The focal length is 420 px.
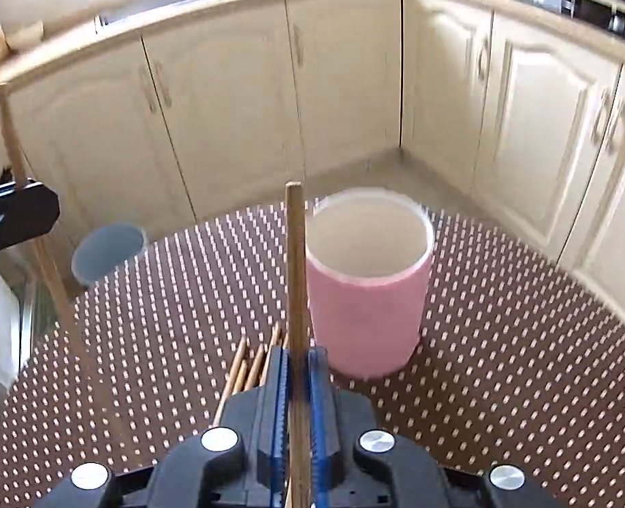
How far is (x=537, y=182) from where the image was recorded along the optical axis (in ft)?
3.608

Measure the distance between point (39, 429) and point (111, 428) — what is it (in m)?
0.074

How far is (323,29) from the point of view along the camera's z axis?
119.9 cm

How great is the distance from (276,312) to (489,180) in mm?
1163

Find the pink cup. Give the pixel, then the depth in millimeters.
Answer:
(370, 291), 228 millimeters

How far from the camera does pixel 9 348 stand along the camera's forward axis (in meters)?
0.709

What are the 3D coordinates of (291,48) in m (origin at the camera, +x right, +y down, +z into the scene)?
(-0.063, -0.640, 1.192)

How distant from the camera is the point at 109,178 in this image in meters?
1.164

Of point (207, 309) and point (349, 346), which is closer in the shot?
point (349, 346)

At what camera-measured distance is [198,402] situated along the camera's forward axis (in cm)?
30.0

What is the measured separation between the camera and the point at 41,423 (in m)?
0.284

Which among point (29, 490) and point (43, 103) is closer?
point (29, 490)

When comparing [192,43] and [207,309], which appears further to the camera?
[192,43]

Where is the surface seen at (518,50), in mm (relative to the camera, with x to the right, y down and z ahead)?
(564, -550, 944)

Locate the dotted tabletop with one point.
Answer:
[500,378]

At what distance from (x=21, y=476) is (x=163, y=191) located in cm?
114.4

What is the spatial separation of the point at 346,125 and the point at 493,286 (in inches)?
49.18

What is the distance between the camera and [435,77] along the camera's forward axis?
130.9cm

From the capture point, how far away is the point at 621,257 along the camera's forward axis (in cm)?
89.1
